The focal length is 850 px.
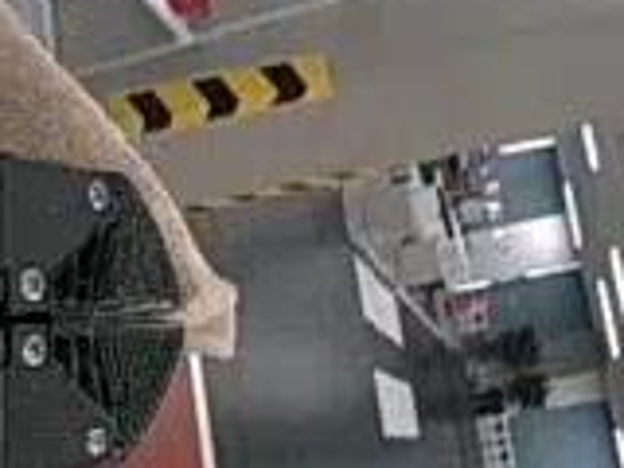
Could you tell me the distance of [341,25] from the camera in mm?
2334

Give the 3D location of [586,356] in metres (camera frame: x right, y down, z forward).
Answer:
(3.742, 1.666, 11.050)

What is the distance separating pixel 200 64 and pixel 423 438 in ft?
23.051

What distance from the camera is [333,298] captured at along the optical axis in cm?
592.4

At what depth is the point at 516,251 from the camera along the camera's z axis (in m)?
10.533

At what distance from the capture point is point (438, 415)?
33.864 feet

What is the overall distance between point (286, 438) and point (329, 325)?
5.287 ft

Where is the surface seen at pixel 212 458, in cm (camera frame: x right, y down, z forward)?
(-35.2, 81.9, 312.9)

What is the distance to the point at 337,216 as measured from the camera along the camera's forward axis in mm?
6688

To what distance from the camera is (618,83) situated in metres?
2.566

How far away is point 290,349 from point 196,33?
247.0 centimetres

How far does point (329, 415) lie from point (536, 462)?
6.595 meters

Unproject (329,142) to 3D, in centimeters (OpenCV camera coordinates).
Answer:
(6.7, -28.4, 273.6)

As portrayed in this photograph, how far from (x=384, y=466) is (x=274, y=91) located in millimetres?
4624

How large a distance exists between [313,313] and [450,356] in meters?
6.803

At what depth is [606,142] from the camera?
8505mm

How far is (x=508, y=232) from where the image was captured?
10.621 metres

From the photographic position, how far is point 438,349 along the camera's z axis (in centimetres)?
1139.4
